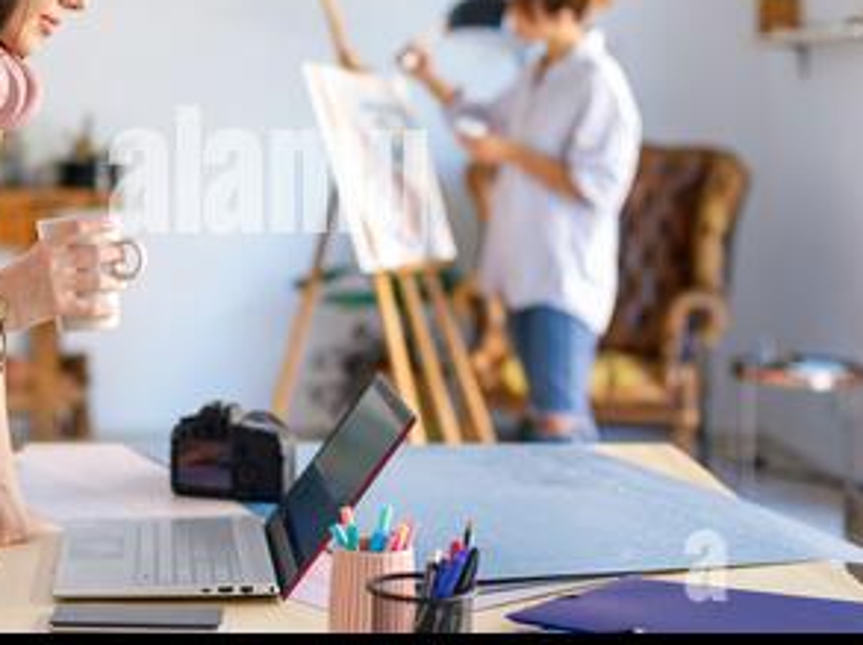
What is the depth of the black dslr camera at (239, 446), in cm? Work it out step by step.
Edge pixels: (169, 452), (296, 452)
Physical span ≈ 11.7 cm
Span in the image = 296 - 169 = 127 px
Focal length ≈ 1750 px
Distance from the camera = focal length × physical span / span in the image = 1750 × 11.7 / 127 = 161.2 cm
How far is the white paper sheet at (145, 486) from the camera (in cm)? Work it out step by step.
Edge pixels: (35, 511), (241, 505)
Physical span ≈ 19.4 cm
Span in the image = √((241 - 35)² + (511 - 505)²) = 206 px
Distance from the camera = focal length × physical span / span in the image = 1750 × 19.4 / 206 = 164.8 cm
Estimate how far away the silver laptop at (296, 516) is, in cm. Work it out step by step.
Edge pixels: (53, 596), (414, 419)
Physical span ≈ 30.2 cm
Span in the image = √((414 - 53)² + (596 - 419)²) = 402 px
Distance from the camera = focal length × physical span / span in the image = 1750 × 30.2 / 402 = 131.5 cm
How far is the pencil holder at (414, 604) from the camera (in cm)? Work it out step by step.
Edge pixels: (371, 602), (474, 603)
Physical span ≈ 5.8 cm
Span in the image = √((474 - 371)² + (603 - 602)²) = 103 px
Distance from the camera = focal length × physical span / span in the image = 1750 × 5.8 / 103 = 98.5 cm
